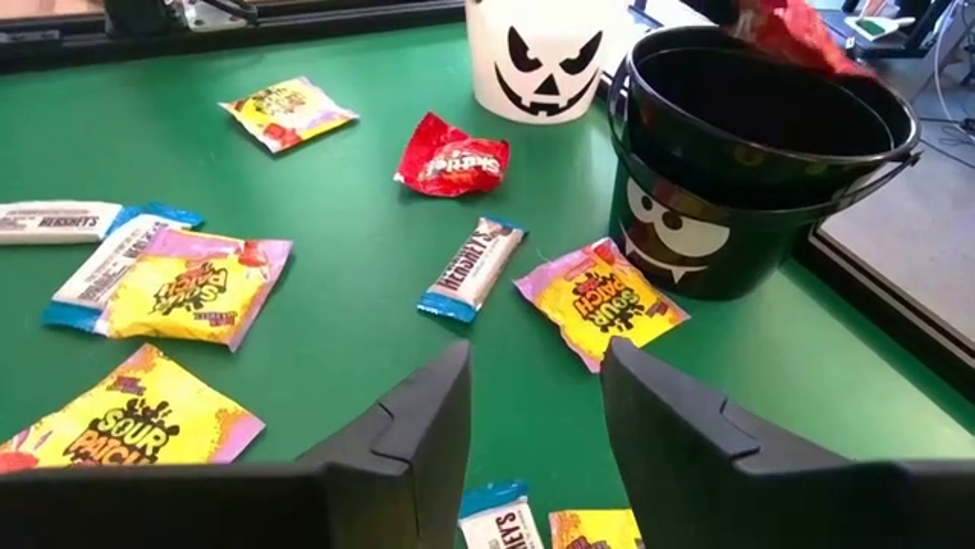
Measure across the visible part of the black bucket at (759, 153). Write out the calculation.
Real size ≈ 11.8 cm
Edge pixels: (630, 87), (878, 168)
Size in pixels = √((878 − 630)² + (168 − 87)²) = 261 px
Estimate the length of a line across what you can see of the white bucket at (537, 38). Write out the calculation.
Real size ≈ 10.7 cm
Edge pixels: (473, 61), (602, 61)
Size in pixels = 602 − 473 = 129 px
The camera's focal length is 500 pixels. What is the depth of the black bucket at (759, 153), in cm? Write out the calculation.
Distance from the camera = focal length × real size / size in pixels = 500 × 11.8 / 261 = 22.6 cm
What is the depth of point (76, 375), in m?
0.236
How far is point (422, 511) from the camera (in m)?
0.061
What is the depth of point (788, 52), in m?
0.295
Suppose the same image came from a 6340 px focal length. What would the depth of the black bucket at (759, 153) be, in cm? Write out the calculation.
Distance from the camera = focal length × real size / size in pixels = 6340 × 11.8 / 261 = 286.6 cm
